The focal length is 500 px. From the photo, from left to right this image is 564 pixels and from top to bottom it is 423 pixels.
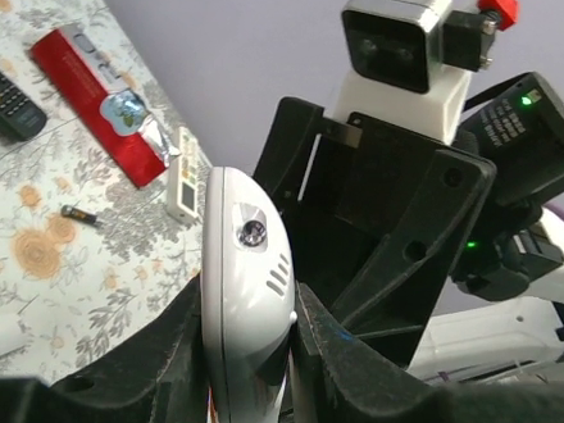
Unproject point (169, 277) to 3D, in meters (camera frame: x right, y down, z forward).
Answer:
(-0.123, 0.072, 0.544)

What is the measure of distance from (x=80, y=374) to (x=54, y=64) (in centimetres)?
51.5

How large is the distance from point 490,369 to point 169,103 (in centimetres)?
54.0

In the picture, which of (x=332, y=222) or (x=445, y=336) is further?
(x=445, y=336)

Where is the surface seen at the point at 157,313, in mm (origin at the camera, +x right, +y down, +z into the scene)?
(-127, 104, 502)

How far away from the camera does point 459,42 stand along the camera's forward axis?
208 millimetres

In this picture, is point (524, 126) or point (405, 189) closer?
point (405, 189)

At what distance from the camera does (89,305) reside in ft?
1.42

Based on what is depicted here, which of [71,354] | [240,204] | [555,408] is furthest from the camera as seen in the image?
[71,354]

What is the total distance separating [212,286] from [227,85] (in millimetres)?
692

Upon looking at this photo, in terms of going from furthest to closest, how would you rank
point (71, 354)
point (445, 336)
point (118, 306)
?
point (445, 336)
point (118, 306)
point (71, 354)

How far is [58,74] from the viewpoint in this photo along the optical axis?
1.702ft

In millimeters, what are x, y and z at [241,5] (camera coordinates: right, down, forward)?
(-57, -288, 711)

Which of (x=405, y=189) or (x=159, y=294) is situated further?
(x=159, y=294)

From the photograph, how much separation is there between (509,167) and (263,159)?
131 millimetres

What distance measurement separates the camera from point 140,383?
73mm

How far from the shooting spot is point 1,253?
381mm

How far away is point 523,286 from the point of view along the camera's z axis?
0.33 meters

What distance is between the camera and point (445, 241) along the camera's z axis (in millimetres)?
210

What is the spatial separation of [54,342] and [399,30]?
0.34 metres

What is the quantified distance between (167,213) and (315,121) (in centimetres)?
39.1

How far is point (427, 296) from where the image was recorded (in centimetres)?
21.7

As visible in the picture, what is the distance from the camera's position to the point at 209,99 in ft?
2.51
